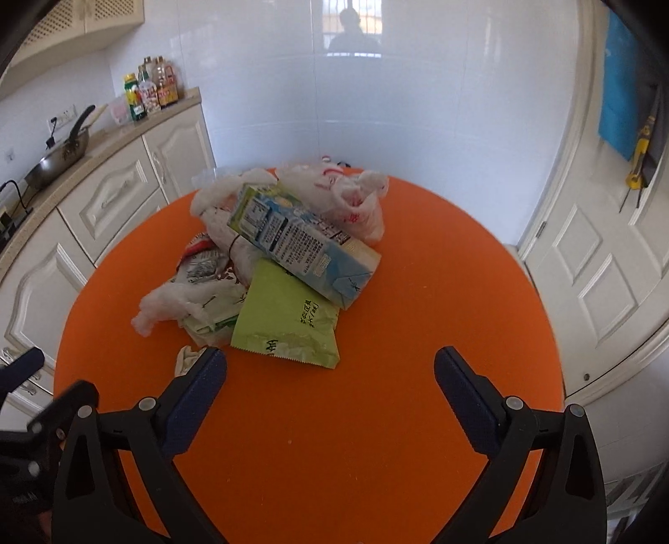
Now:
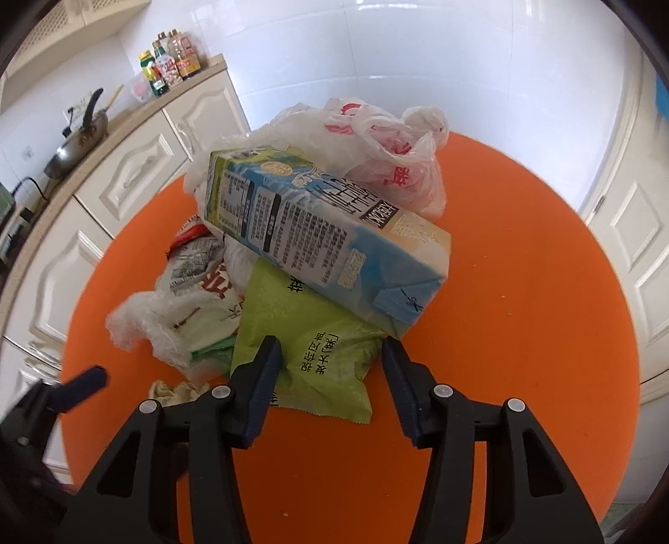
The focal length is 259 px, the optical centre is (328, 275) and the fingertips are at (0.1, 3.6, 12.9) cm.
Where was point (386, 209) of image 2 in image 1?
[344, 235]
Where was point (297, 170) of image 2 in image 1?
[294, 205]
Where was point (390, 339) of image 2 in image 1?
[341, 310]
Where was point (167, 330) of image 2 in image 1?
[199, 307]
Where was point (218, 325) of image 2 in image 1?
[232, 306]
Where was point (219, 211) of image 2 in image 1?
[242, 221]
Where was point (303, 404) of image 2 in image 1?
[295, 352]
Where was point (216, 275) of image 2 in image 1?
[225, 275]
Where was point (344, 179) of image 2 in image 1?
[320, 216]
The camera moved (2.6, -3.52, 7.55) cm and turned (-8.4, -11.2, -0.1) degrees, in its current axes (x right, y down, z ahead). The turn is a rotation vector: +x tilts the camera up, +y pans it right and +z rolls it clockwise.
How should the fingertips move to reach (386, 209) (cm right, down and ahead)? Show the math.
Same point in image 1: (344, 235)
Lens distortion: too large to triangulate
Depth ≈ 10.9 cm
Right of the camera ≈ 2.6 cm
Down from the camera ≈ -2.9 cm
Offset = (right, down, depth) - fingertips = (2.6, -2.9, 10.9) - (0.1, 3.6, 12.9) = (2.5, -6.5, -2.0) cm
Between the fingers? no
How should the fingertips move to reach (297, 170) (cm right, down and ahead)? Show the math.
Same point in image 1: (294, 205)
Lens distortion: small
Corrected for the turn = (294, 205) rotated by (8.4, 11.2, 0.1) degrees = (345, 163)
Shift in x = 345 - 297 = 48 px
Pixels from centre = 345 - 328 = 17 px
Depth = (focal length * move right - pixels from centre * move ahead) / shift = (259 * 2.6 - 17 * 7.55) / 48 = (673.4 - 128.35) / 48 = 545.05 / 48 = 11.4 cm
Right of the camera ≈ -1.5 cm
Down from the camera ≈ -4.9 cm
Offset = (right, down, depth) - fingertips = (-1.5, -4.9, 11.4) - (0.1, 3.6, 12.9) = (-1.6, -8.5, -1.5) cm
Between the fingers? no
